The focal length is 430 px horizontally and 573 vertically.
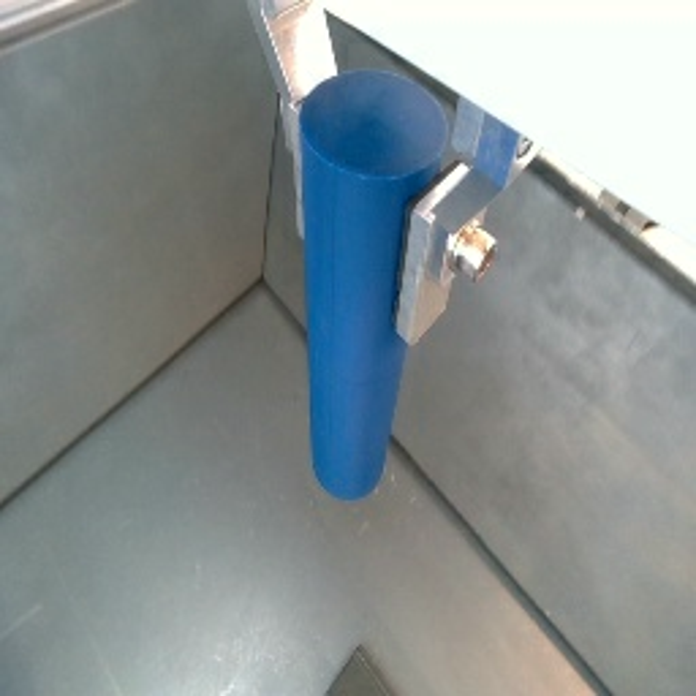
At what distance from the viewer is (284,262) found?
17.02 inches

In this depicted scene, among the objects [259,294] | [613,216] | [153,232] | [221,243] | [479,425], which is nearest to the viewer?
[613,216]

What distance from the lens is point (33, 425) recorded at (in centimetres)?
33.7

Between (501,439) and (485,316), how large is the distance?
0.076 metres

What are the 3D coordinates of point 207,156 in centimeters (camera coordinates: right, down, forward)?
(-12.3, -13.6, 39.5)

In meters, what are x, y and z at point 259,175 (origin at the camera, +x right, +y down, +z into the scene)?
(-0.081, -0.133, 0.430)

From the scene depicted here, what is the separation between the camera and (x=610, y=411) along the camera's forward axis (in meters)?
0.311

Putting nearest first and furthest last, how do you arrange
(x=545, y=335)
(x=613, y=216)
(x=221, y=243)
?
1. (x=613, y=216)
2. (x=545, y=335)
3. (x=221, y=243)

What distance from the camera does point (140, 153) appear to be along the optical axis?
0.360m

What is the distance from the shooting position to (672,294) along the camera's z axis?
0.288 meters

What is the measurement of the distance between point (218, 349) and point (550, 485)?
0.998ft

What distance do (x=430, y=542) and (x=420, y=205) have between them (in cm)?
29.5

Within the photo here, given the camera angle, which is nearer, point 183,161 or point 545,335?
point 545,335

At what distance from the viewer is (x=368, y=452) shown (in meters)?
0.197

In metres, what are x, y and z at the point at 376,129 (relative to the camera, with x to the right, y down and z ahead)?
(0.010, -0.046, 0.117)

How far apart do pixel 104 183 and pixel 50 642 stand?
26.5cm

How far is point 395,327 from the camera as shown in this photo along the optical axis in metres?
0.152

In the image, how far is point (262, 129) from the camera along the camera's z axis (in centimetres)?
42.5

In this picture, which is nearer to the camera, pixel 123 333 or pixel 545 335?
pixel 545 335

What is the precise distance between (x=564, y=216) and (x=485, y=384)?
0.370ft

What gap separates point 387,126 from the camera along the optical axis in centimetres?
11.9

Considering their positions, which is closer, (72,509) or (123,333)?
(72,509)

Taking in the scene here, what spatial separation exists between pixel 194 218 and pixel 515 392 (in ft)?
1.000
